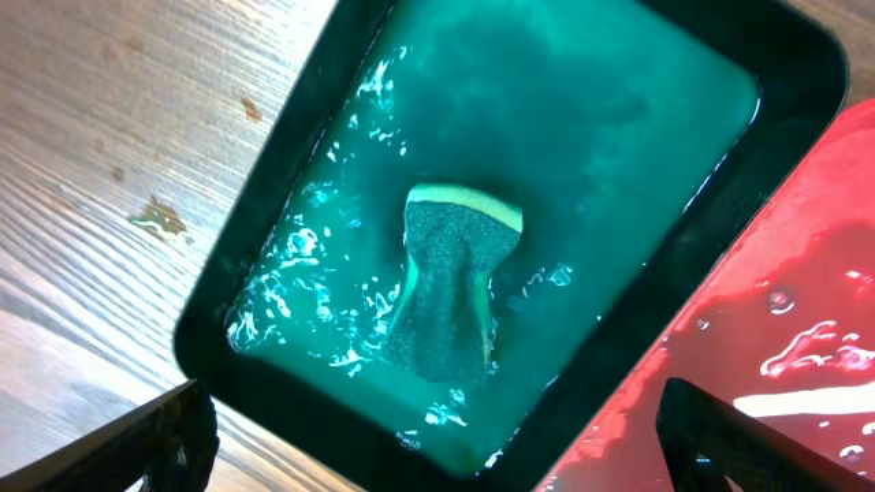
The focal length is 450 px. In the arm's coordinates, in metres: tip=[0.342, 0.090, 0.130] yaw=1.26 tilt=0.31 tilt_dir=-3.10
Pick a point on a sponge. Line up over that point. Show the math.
Sponge: at (462, 226)
Spot straight below the gripper: (463, 278)
Offset right in the image ~ 0.000 m
Offset up in the image ~ 0.026 m
Image right, in the arm's axes = (cos(yaw), sin(yaw)) = (cos(1.26), sin(1.26)) = (0.306, 0.952)
Image up, in the arm's axes = (-sin(yaw), cos(yaw)) = (-0.952, 0.306)
Move = offset right * image right + offset up * image up = 0.000 * (0.306, 0.952) + 0.026 * (-0.952, 0.306) = (-0.025, 0.008) m
New position = tip + move = (0.342, 0.090) + (-0.025, 0.008) = (0.317, 0.098) m
Length of the move = sqrt((-0.025)**2 + 0.008**2) = 0.026 m
Lined up to begin with (within 0.02 m)? 0.026 >= 0.02, so no
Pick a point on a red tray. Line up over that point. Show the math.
Red tray: at (767, 340)
Spot straight below the gripper: (463, 278)
Offset right in the image ~ 0.154 m
Offset up in the image ~ -0.032 m
Image right, in the arm's axes = (cos(yaw), sin(yaw)) = (cos(1.26), sin(1.26)) = (0.306, 0.952)
Image up, in the arm's axes = (-sin(yaw), cos(yaw)) = (-0.952, 0.306)
Move = offset right * image right + offset up * image up = 0.154 * (0.306, 0.952) + (-0.032) * (-0.952, 0.306) = (0.078, 0.137) m
New position = tip + move = (0.342, 0.090) + (0.078, 0.137) = (0.420, 0.227) m
Length of the move = sqrt(0.078**2 + 0.137**2) = 0.158 m
Lined up to begin with (within 0.02 m)? 0.158 >= 0.02, so no
